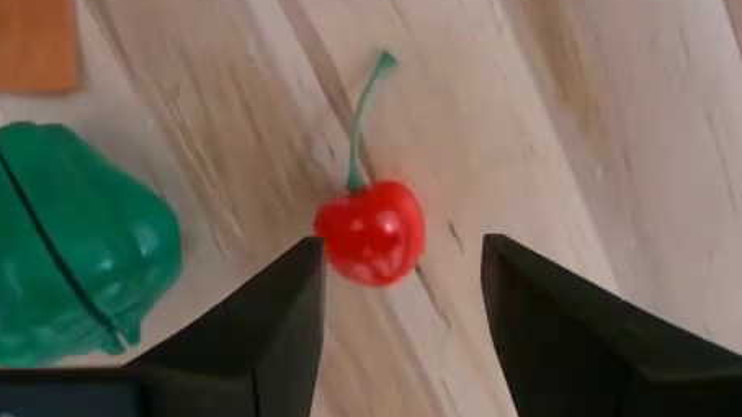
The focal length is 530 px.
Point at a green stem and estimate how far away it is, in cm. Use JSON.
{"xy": [388, 61], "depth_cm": 12.8}
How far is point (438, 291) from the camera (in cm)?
14.4
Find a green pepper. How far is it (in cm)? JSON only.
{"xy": [61, 233], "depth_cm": 10.8}
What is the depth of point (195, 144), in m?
0.14
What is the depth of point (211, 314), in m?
0.07
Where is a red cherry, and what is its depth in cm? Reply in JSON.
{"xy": [370, 224], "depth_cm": 12.2}
